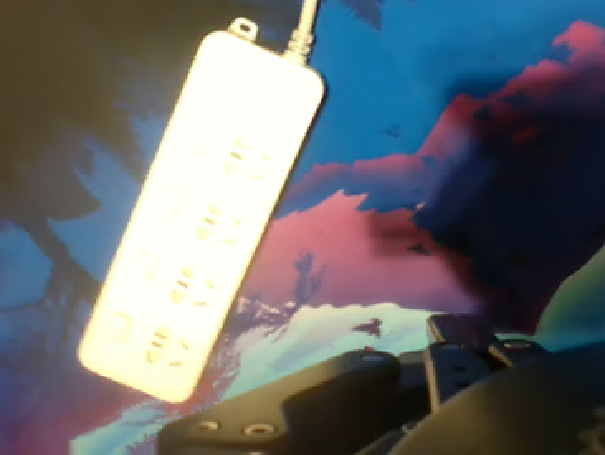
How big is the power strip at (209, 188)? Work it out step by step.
True size ≈ 22.6 cm
Endpoints: (125, 384), (270, 51)
Apparent size = sqrt((270 - 125)^2 + (384 - 51)^2) = 363 px
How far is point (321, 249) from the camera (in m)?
0.460
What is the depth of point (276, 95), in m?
0.422
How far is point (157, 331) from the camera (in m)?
0.459
